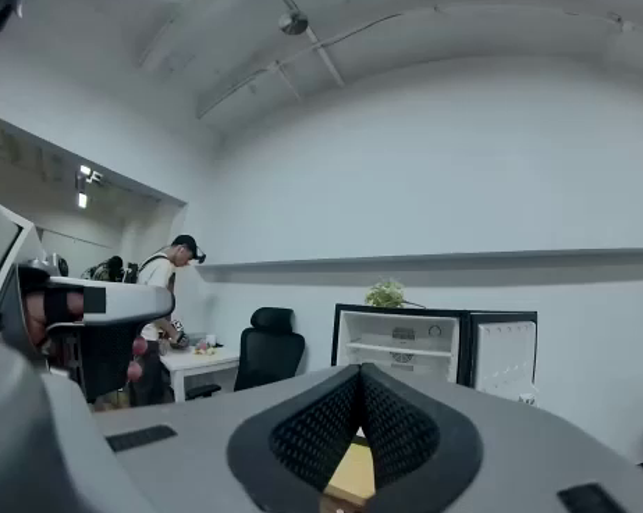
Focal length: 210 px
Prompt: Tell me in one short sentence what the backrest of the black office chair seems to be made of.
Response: The backrest seems to be made of mesh fabric.

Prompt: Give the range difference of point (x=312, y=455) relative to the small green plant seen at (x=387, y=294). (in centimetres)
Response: -62 centimeters

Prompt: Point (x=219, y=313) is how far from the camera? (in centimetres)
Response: 172 centimeters

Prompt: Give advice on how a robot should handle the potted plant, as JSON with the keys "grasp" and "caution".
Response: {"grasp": "Hold it gently around its base or pot", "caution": "Avoid squeezing the leaves and keep it upright"}

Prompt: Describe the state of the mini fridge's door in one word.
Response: Open

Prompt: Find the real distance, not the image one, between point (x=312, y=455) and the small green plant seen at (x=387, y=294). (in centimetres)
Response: 67 centimeters

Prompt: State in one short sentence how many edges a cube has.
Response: A cube has twelve edges.

